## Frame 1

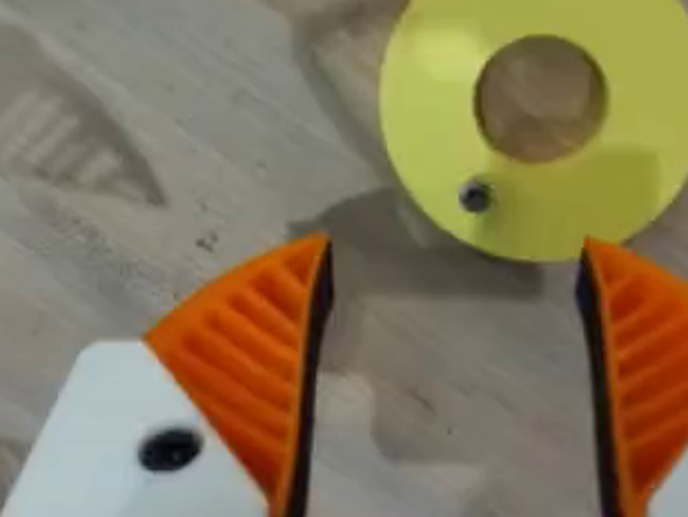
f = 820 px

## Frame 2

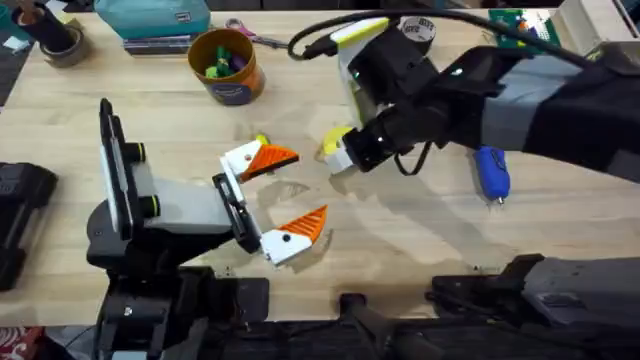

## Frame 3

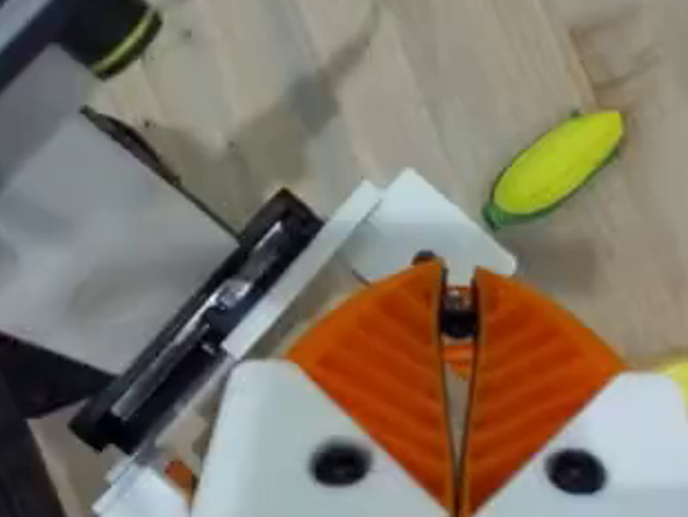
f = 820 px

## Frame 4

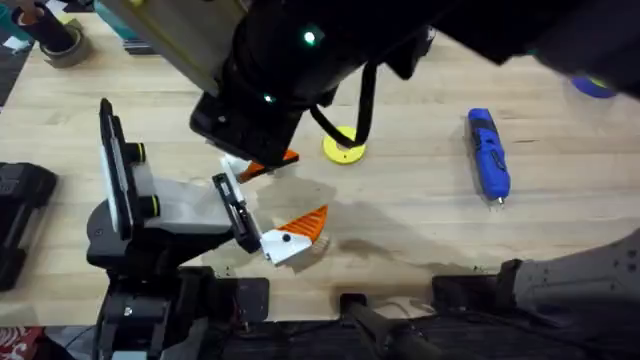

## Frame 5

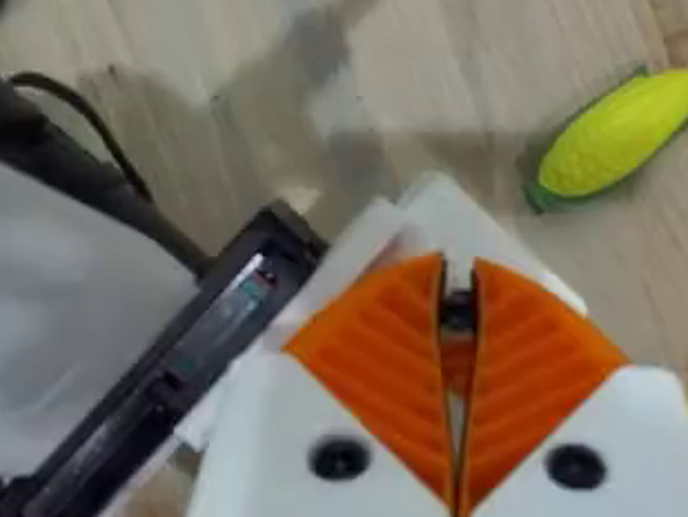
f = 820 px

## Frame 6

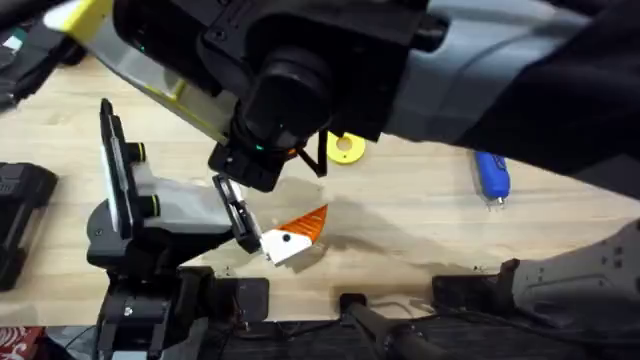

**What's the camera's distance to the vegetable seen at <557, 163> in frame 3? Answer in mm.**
414 millimetres from the camera.

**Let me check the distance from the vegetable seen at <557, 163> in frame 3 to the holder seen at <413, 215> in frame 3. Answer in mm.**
Close to 166 millimetres.

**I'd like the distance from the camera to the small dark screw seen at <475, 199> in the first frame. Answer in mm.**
The camera is 224 millimetres from the small dark screw seen at <475, 199> in the first frame.

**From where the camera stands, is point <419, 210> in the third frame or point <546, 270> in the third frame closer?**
Point <419, 210> in the third frame is nearer the lens.

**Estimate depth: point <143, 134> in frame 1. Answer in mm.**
Somewhere near 256 millimetres.

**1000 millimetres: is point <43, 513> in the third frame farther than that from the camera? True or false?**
true

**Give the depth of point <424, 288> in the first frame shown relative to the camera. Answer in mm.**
About 250 millimetres.

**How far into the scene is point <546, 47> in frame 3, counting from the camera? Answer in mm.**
I'd say 443 millimetres.

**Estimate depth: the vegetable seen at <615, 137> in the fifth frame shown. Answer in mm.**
329 millimetres, roughly.

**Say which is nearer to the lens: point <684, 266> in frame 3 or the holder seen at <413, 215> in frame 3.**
Should be the holder seen at <413, 215> in frame 3.

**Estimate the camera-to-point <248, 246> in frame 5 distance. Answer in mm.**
Close to 184 millimetres.

